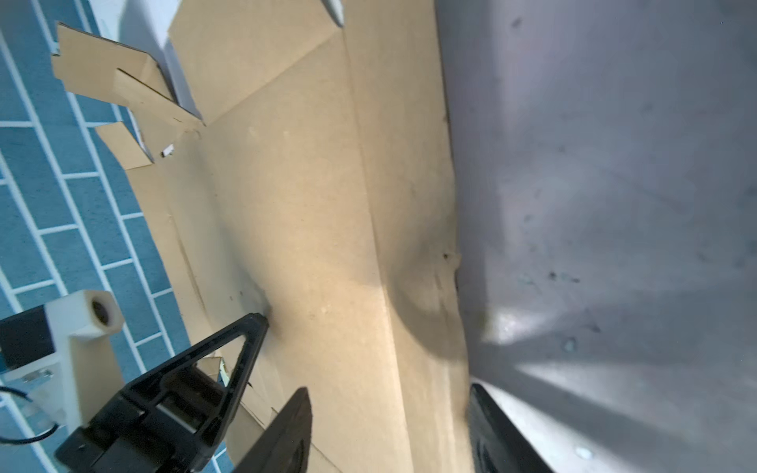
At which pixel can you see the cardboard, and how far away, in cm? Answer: x=306, y=205, 13 centimetres
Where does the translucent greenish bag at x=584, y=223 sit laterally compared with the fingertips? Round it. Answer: The camera can't see the translucent greenish bag from here.
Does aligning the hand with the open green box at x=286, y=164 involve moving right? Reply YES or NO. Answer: This photo doesn't show any open green box.
